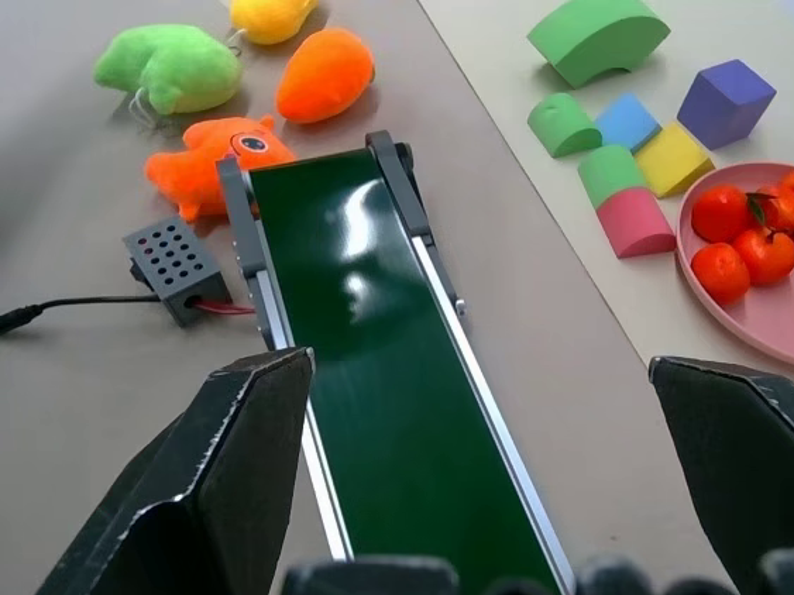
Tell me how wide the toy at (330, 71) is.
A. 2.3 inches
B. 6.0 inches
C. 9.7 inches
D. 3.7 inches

A. 2.3 inches

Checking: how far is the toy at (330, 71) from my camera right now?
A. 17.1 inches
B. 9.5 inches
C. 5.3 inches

A. 17.1 inches

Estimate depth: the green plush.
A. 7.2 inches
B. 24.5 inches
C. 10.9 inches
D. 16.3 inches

D. 16.3 inches

